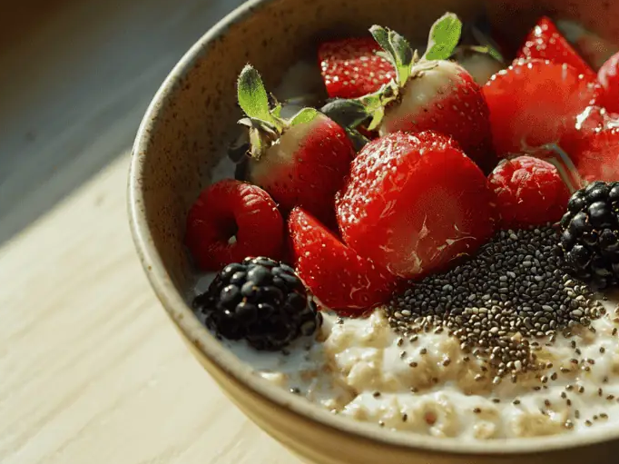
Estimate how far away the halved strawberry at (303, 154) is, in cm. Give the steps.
Endpoints: (244, 66), (333, 223)
True span ≈ 3.9 cm
Span in pixels = √((333 − 244)² + (223 − 66)²) = 180 px
Focal length ≈ 1560 px
Depth = focal length × true span ÷ span in pixels = 1560 × 3.9 ÷ 180 = 33.8 cm
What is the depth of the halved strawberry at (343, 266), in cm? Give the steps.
Endpoints: (287, 219), (389, 297)
True span ≈ 2.6 cm
Span in pixels = √((389 − 287)² + (297 − 219)²) = 128 px
Depth = focal length × true span ÷ span in pixels = 1560 × 2.6 ÷ 128 = 31.7 cm
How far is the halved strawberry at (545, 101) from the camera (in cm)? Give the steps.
Endpoints: (483, 95), (595, 95)
True span ≈ 2.5 cm
Span in pixels = 595 − 483 = 112 px
Depth = focal length × true span ÷ span in pixels = 1560 × 2.5 ÷ 112 = 34.8 cm
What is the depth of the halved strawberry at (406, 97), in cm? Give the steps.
Endpoints: (321, 109), (487, 109)
True span ≈ 3.6 cm
Span in pixels = 487 − 321 = 166 px
Depth = focal length × true span ÷ span in pixels = 1560 × 3.6 ÷ 166 = 33.8 cm
